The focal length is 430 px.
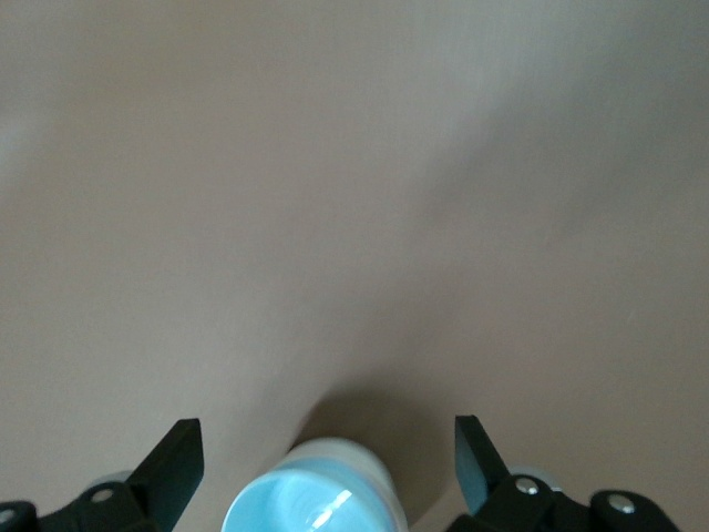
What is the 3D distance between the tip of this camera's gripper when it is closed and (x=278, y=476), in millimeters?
112

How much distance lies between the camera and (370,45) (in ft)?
0.917

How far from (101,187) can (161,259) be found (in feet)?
0.230

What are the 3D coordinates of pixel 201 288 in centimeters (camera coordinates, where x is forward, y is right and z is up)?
(32.1, -11.7, -1.6)

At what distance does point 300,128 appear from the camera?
294 millimetres

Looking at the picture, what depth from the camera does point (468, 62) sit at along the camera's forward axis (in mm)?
273

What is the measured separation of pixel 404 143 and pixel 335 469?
215mm

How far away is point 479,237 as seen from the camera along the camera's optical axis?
287mm

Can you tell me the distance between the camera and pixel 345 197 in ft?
0.973

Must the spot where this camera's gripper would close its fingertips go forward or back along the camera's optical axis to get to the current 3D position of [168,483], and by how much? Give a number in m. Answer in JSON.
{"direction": "back", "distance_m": 0.041}

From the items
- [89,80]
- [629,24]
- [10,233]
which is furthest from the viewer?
[10,233]

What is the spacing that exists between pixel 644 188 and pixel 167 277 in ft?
1.092

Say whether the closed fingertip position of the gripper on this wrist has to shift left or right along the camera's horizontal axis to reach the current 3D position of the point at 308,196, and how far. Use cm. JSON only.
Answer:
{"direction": "left", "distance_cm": 2.3}

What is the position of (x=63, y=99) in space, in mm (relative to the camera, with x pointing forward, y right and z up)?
(314, -217, 125)

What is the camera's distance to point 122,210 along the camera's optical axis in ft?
1.048

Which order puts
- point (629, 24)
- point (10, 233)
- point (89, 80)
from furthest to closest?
point (10, 233) > point (89, 80) > point (629, 24)

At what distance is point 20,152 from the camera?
32.2 centimetres

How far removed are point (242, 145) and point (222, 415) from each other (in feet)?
0.670

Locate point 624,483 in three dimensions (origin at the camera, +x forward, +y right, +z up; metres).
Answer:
(0.292, 0.183, -0.149)

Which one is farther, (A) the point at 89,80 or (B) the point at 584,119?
(A) the point at 89,80

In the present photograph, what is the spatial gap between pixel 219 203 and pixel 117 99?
0.106 metres

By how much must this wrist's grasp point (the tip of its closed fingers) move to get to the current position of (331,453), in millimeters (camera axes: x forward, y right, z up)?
(124, -6, -65)

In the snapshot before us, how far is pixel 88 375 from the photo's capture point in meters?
0.344

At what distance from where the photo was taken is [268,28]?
0.940 feet

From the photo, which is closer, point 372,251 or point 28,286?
point 372,251

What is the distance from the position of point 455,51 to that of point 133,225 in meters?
0.259

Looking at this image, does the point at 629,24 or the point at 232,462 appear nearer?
the point at 629,24
